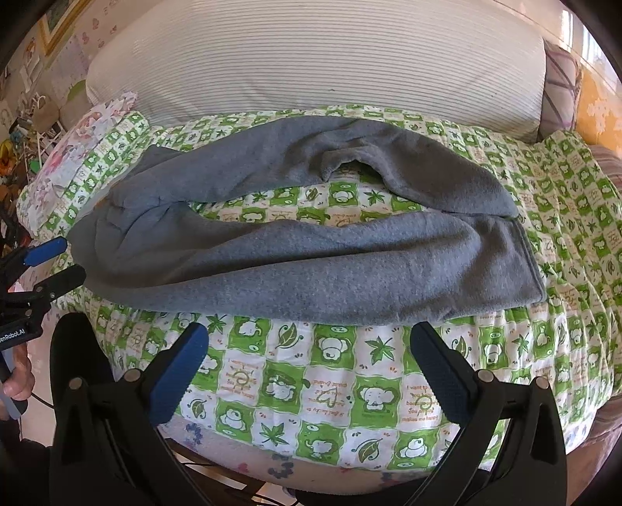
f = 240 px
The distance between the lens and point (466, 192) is 23.7 cm.
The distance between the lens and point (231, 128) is 44.5 cm.
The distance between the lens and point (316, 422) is 15.4 cm.
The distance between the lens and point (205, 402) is 17.1 cm.
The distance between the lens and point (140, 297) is 21.6 cm.
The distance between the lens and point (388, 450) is 13.4 cm.
